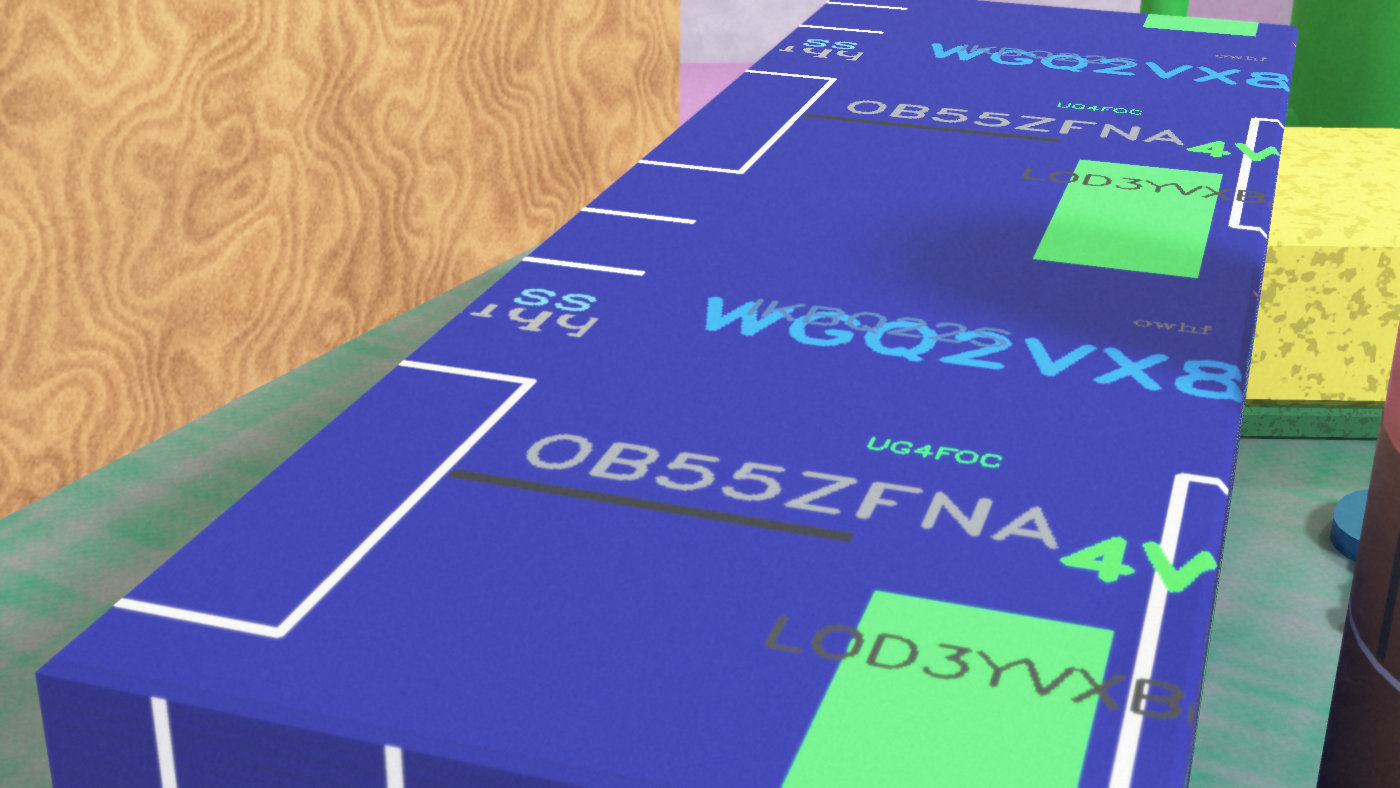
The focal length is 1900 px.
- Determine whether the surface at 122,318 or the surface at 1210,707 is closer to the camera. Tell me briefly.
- The surface at 1210,707, it seems.
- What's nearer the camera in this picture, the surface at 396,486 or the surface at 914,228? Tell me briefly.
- The surface at 396,486 is nearer the lens.
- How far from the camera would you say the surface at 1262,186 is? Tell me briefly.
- It's roughly 0.216 metres from the lens.
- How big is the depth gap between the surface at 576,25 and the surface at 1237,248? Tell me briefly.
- Around 0.457 metres, I think.
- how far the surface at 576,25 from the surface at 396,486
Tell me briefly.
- About 0.526 metres, straight-line.
